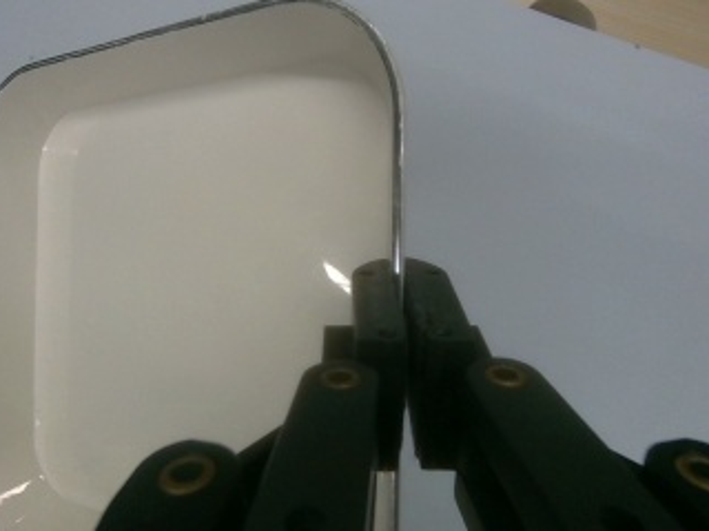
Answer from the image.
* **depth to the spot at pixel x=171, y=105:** 164 mm.
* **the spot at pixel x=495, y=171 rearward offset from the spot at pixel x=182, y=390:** 117 mm.
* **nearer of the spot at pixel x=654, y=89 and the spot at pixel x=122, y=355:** The spot at pixel x=122, y=355.
